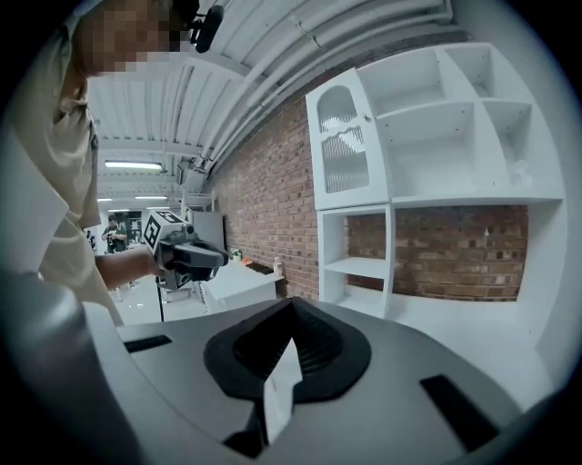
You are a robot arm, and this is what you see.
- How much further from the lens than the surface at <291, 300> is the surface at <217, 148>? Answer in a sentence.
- The depth offset of the surface at <217, 148> relative to the surface at <291, 300> is 180 centimeters.
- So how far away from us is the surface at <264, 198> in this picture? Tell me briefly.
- The surface at <264, 198> is at a depth of 145 centimeters.
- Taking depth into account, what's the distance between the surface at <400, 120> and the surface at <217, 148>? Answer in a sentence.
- distance from the surface at <400, 120> to the surface at <217, 148> is roughly 245 centimeters
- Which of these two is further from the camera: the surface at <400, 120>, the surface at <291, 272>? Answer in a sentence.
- Between the surface at <400, 120> and the surface at <291, 272>, the more distant from the lens is the surface at <291, 272>.
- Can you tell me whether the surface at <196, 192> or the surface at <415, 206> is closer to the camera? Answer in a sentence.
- Of the surface at <196, 192> and the surface at <415, 206>, the lower depth value goes to the surface at <415, 206>.
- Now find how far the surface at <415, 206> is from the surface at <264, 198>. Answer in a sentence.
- Measured in 3D, the distance from the surface at <264, 198> to the surface at <415, 206> is 131 centimeters.
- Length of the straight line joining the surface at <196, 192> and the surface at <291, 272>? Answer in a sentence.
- The 3D distance between the surface at <196, 192> and the surface at <291, 272> comes to 477 centimeters.
